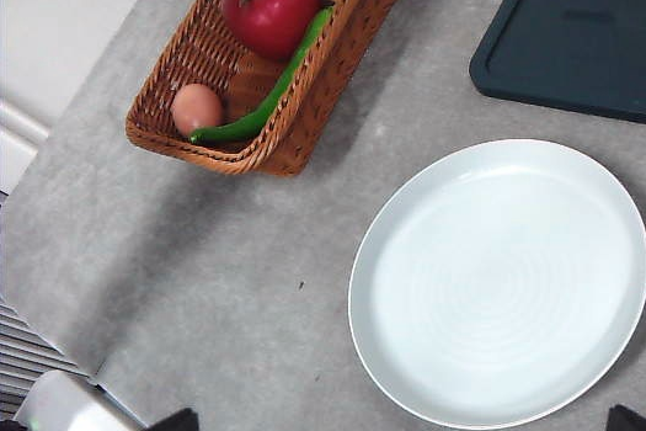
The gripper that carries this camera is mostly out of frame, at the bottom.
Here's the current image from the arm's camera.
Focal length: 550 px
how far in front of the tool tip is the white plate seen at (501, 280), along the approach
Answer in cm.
21.7
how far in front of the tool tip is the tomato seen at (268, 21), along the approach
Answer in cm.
41.4
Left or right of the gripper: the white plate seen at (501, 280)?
right
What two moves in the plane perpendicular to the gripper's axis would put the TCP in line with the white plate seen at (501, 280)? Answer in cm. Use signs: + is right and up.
(6.1, -4.5)
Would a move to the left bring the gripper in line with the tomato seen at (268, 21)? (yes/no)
Yes.
